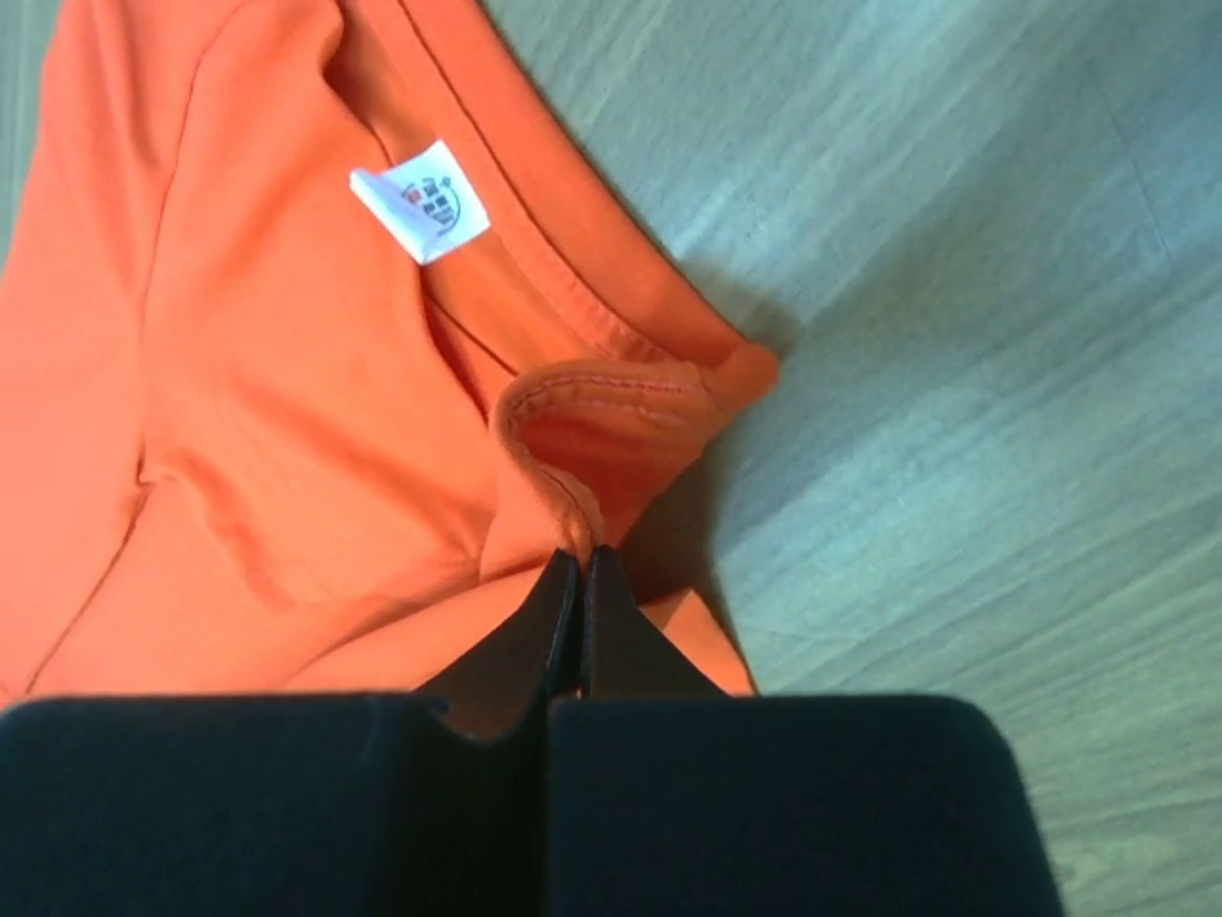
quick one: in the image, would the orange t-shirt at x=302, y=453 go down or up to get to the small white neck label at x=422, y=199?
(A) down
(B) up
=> (B) up
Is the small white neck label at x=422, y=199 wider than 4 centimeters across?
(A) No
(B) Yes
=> (A) No
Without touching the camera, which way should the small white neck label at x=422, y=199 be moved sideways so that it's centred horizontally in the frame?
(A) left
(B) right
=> (B) right
